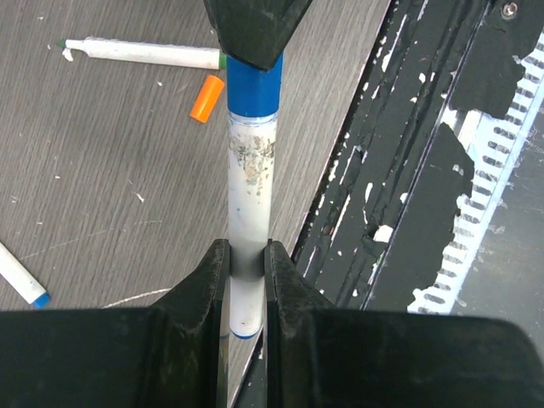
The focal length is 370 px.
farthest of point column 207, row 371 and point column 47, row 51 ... point column 47, row 51
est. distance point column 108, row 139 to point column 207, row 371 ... 0.21 meters
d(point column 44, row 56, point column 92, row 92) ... 0.04 meters
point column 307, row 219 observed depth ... 0.27 meters
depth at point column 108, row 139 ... 0.24 meters
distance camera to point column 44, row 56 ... 0.23 meters
